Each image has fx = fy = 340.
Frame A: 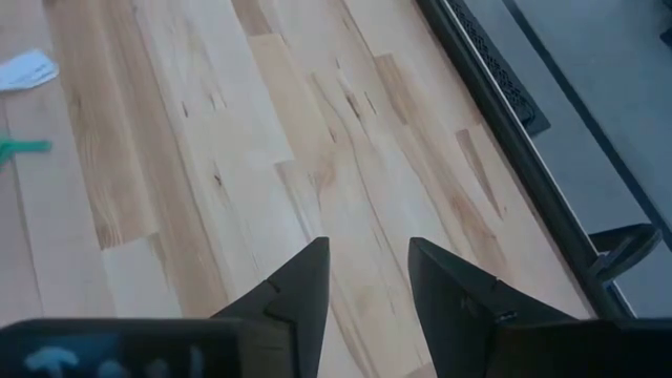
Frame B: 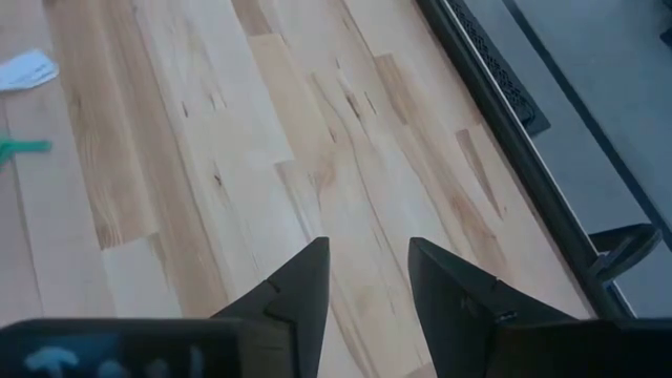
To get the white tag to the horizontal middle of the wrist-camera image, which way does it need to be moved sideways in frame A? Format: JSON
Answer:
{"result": "right"}
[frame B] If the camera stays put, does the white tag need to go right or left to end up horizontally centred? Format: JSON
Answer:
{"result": "right"}
